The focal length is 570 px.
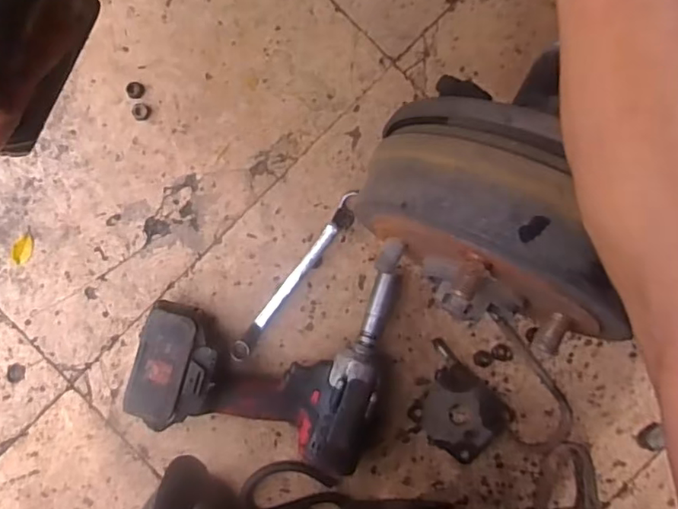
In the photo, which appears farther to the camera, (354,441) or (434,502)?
(434,502)

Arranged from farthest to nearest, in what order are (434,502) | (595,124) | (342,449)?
(434,502)
(342,449)
(595,124)

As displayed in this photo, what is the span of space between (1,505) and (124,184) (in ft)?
1.237

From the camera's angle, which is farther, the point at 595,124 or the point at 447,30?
the point at 447,30

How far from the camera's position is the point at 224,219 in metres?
0.610

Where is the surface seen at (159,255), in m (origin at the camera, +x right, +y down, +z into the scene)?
(-0.197, 0.001, 0.600)

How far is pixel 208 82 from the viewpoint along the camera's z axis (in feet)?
1.992

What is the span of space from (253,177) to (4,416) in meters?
0.378

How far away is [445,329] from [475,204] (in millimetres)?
377

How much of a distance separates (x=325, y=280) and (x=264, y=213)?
9.9cm

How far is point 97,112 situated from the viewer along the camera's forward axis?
0.590m

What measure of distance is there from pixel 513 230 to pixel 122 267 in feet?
1.468

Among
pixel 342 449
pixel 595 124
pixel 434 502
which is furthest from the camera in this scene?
pixel 434 502

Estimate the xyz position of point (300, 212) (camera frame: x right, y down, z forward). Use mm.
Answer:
(-45, -46, 620)

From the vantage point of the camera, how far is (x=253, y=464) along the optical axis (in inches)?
24.03

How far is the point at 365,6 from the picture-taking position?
630 millimetres

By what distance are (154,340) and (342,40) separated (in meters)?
0.376

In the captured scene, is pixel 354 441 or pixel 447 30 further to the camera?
pixel 447 30

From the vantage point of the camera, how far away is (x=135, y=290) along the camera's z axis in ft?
1.951

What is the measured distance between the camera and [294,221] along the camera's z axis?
0.618 meters

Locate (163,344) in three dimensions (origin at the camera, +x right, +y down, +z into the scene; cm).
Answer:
(-16.9, 8.6, 52.8)

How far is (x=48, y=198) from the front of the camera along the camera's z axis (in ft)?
1.913

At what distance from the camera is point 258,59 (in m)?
0.614
